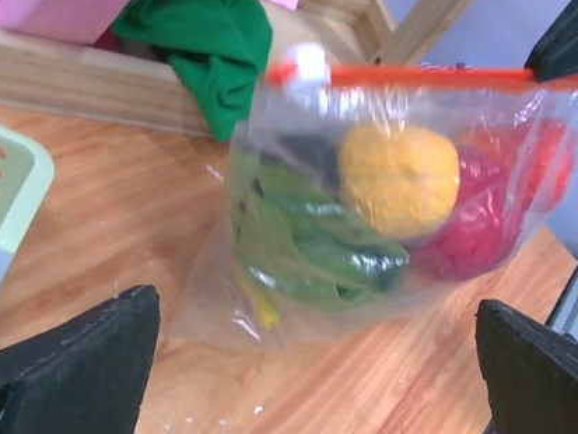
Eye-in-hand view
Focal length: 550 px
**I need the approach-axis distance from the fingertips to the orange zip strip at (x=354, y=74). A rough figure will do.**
Approx. 83 mm.

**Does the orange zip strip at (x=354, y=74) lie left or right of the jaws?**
Right.

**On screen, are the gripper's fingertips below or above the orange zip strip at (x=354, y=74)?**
Below.

